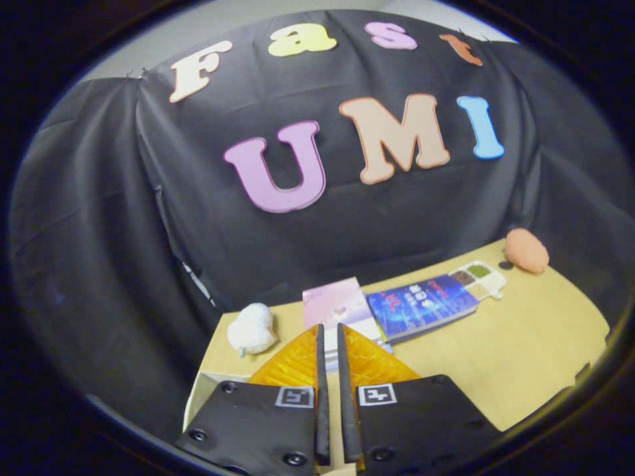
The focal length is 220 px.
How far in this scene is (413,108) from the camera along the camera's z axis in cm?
55.5

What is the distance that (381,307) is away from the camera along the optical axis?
49.0 centimetres

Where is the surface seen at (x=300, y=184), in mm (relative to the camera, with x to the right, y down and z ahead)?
(-58, -208, 708)

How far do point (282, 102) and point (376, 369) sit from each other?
0.77 metres

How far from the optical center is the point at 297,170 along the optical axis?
68.6 cm

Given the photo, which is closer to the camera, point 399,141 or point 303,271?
point 399,141

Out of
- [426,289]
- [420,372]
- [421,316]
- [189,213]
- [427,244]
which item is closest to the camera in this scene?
[420,372]

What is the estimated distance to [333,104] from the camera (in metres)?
0.57

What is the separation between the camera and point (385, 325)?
1.410 feet

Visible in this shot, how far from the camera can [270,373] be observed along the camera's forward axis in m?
0.08

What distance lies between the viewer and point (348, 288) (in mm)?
566

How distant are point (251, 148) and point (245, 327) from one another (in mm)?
627

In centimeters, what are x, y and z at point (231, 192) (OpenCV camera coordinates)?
(-31.0, -18.7, 72.1)

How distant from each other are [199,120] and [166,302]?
2.475ft

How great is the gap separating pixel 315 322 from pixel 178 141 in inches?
32.73

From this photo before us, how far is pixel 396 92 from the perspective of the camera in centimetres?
53.6

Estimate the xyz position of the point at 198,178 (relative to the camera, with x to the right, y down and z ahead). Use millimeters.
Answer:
(-435, -250, 683)

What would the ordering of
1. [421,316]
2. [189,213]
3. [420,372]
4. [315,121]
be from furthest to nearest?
[189,213], [315,121], [421,316], [420,372]

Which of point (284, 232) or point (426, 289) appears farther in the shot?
point (284, 232)

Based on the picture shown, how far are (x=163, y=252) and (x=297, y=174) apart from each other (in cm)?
59.9

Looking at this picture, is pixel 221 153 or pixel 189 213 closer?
pixel 221 153

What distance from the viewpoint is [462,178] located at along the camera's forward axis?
0.66m

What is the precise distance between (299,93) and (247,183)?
39.8 cm
